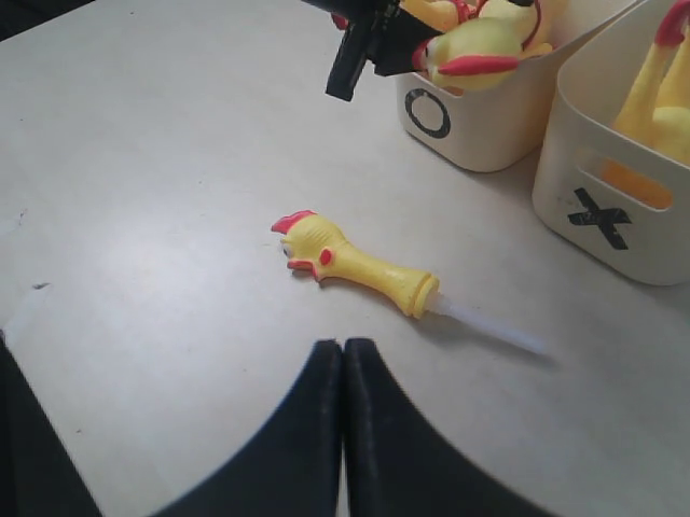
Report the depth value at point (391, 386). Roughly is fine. 9 cm
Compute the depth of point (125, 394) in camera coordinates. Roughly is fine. 44 cm
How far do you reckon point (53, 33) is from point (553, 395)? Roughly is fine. 83 cm
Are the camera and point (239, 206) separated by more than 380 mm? yes
